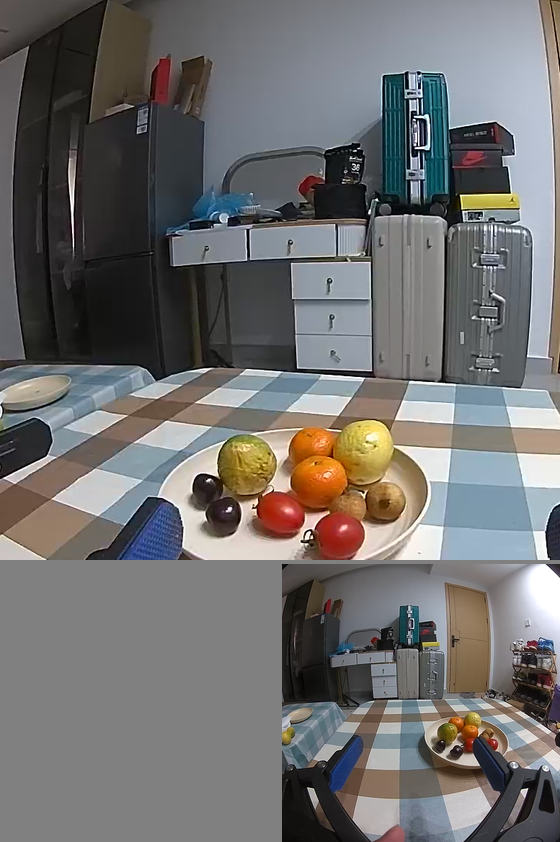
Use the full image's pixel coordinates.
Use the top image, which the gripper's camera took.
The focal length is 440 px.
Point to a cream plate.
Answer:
[415,495]

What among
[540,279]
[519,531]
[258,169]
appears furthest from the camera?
[258,169]

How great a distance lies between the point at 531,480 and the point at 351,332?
155.5cm

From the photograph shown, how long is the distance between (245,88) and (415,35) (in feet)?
3.244

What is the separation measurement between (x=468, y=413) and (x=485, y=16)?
2382 mm

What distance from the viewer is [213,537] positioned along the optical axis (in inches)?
10.32

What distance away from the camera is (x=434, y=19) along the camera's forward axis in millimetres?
2050

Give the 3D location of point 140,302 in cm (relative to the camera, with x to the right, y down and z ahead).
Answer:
(-71.5, 9.0, 219.0)

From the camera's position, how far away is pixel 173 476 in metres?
0.313

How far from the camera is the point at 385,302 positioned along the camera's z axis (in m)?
1.774

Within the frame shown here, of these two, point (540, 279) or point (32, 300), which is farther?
point (32, 300)

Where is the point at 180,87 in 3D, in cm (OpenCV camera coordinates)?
(-65.6, -122.1, 256.3)

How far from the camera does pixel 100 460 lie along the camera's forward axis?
0.401 metres

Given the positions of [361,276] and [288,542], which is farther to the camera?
[361,276]

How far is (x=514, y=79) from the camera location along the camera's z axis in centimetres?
192.5

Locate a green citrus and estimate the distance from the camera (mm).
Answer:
(247, 465), 301 mm

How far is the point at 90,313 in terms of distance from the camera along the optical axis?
2350 millimetres

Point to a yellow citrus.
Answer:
(364, 452)

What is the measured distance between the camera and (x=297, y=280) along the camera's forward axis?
191.1 centimetres

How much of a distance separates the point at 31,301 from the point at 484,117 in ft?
9.534
